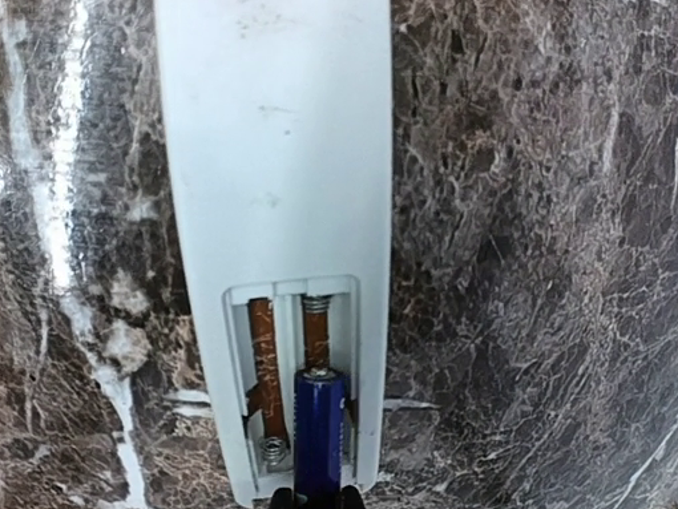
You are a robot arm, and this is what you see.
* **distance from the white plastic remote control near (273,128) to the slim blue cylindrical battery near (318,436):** 0.06 meters.
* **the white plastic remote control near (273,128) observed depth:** 0.06 meters.
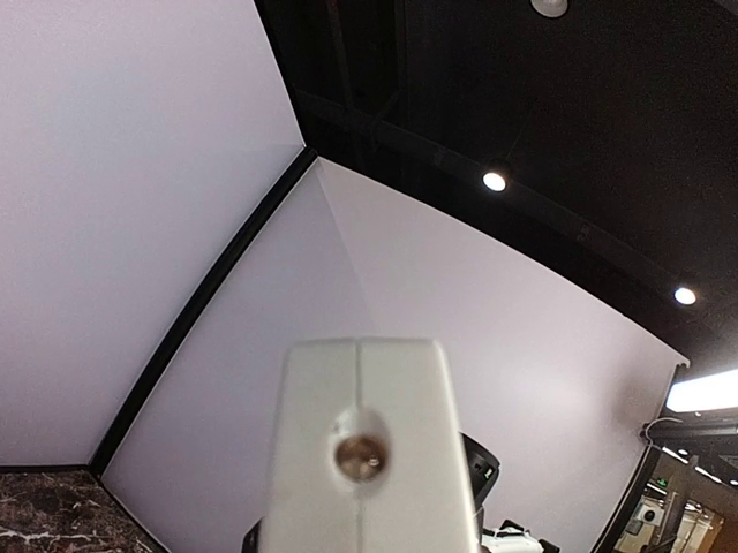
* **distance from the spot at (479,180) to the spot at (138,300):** 2.40 meters.
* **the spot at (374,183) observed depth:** 0.91 meters.
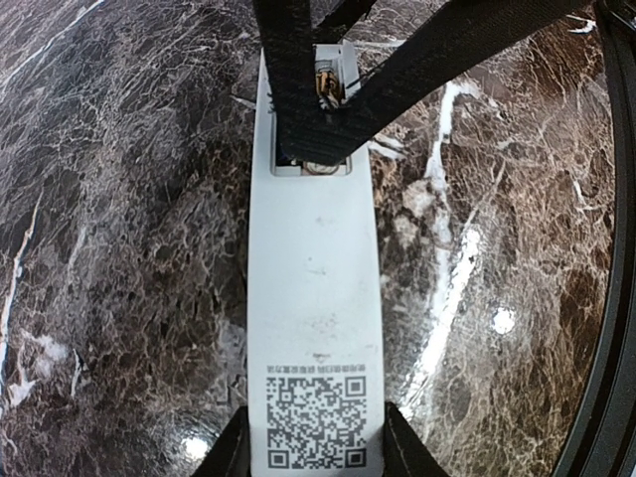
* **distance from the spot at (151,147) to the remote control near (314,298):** 0.09 meters.
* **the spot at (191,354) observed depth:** 0.10 meters.
